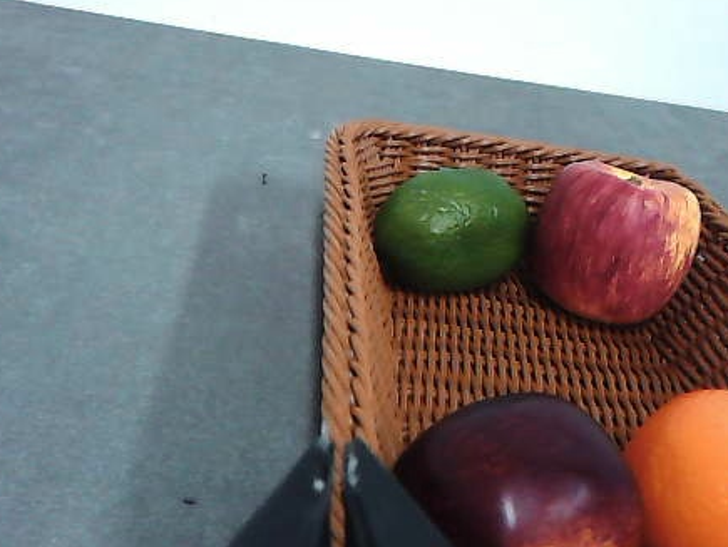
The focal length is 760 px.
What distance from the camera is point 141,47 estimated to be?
0.632 meters

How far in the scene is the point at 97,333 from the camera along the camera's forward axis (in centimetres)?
31.7

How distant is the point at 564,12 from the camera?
0.699 metres

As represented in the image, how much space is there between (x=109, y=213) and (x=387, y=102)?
0.292 metres

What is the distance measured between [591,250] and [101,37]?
1.564ft

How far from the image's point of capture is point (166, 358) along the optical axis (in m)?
0.312

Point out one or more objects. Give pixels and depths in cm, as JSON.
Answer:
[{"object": "basket", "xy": [365, 315], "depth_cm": 25.0}]

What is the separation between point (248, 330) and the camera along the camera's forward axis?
0.337 metres

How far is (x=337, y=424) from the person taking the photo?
207 mm

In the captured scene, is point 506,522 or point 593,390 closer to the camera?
point 506,522

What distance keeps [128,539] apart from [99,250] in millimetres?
172

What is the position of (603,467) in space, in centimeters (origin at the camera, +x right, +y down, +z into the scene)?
(6.3, 5.1, 20.3)

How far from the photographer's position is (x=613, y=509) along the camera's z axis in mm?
197

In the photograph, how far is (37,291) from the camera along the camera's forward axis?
1.094ft

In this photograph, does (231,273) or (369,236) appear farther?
(231,273)

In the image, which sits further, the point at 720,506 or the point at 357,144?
the point at 357,144

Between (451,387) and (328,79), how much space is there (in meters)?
0.406

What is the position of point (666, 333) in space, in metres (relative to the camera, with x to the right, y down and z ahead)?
(0.142, 0.028, 0.361)
